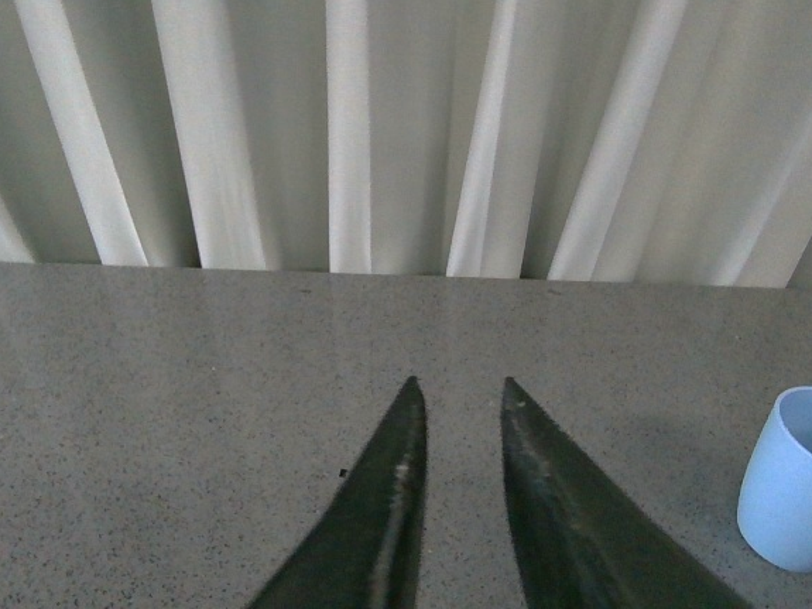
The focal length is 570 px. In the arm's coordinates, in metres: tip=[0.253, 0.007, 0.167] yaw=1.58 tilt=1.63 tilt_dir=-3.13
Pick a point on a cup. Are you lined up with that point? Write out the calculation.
Cup: at (794, 510)
Going straight down, the gripper lands: below the picture
Error right in the picture ≈ 0.230 m
Error up in the picture ≈ 0.153 m
Picture right, in the arm's axes = (cos(yaw), sin(yaw)) = (cos(1.58), sin(1.58)) = (-0.009, 1.000)
Picture up, in the arm's axes = (-sin(yaw), cos(yaw)) = (-1.000, -0.009)
Move = error right × picture right + error up × picture up = 0.230 × (-0.009, 1.000) + 0.153 × (-1.000, -0.009) = (-0.155, 0.229) m
Goal = tip + move = (0.253, 0.007) + (-0.155, 0.229) = (0.098, 0.236) m
Length of the move = √((-0.155)² + 0.229²) = 0.277 m
Lined up (within 0.02 m)? 0.277 ≥ 0.02, so no
